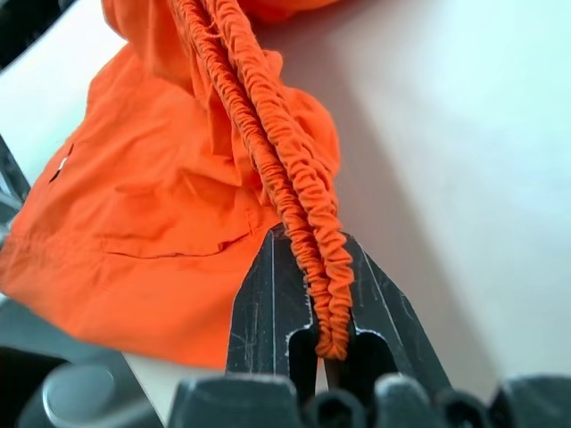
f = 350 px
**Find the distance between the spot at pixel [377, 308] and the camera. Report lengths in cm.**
6.1 centimeters

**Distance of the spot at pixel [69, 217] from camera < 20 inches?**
yes

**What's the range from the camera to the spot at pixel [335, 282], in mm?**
64 millimeters

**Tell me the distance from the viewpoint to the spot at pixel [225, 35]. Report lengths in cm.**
7.8 centimeters

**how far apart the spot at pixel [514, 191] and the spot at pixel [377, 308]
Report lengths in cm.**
12.0 centimeters

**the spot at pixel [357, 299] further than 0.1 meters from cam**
no

